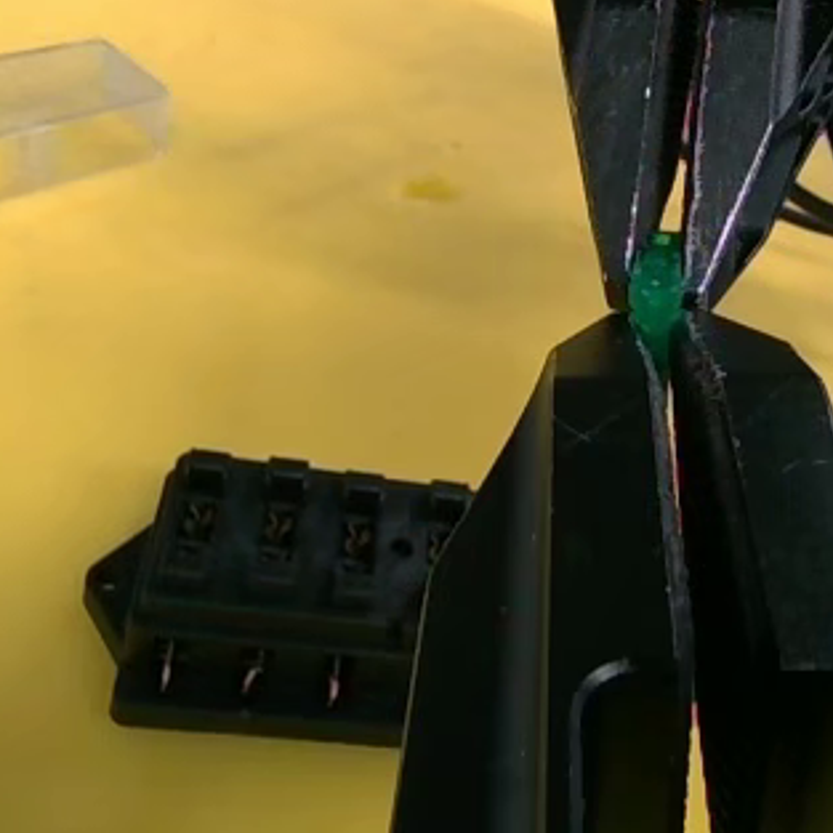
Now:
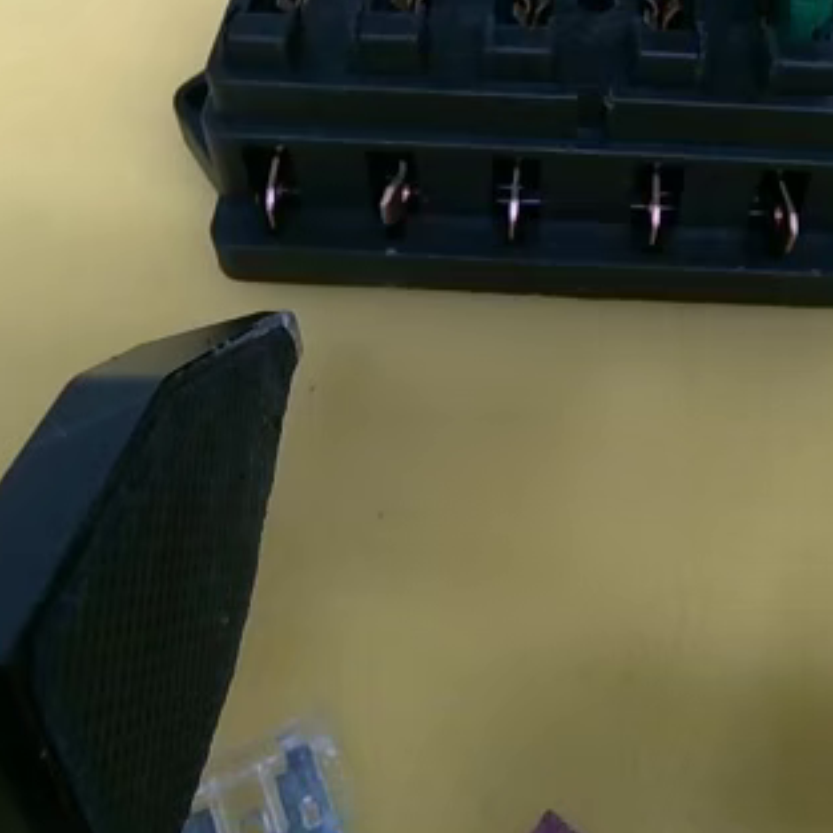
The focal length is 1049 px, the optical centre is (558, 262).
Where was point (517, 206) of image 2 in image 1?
[336, 687]
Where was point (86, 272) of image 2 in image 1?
[7, 707]
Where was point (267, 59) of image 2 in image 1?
[188, 587]
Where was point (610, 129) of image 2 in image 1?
[404, 646]
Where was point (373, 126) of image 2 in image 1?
[250, 630]
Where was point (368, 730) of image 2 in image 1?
out of view
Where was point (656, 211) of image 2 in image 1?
hidden
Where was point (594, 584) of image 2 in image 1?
out of view
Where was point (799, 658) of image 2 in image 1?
out of view
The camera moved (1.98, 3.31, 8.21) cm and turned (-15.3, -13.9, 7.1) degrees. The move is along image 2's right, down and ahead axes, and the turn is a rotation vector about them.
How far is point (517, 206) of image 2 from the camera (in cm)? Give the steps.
Same point in image 1: (336, 687)
Lens distortion: small
With the camera's turn undone = (336, 687) rotated by (15.3, 13.9, -7.1) degrees = (634, 388)
Shift in y = 388 - 206 = 182 px
Pixels from centre = 388 - 262 = 126 px
Depth = (focal length · move down - pixels from centre · move ahead) / shift = (1049 · 3.31 - 126 · 8.21) / 182 = (3472.19 - 1034.46) / 182 = 2437.73 / 182 = 13.4 cm
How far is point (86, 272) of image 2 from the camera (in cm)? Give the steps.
Same point in image 1: (7, 707)
Lens distortion: too large to triangulate
Depth by eye ≈ 13.7 cm
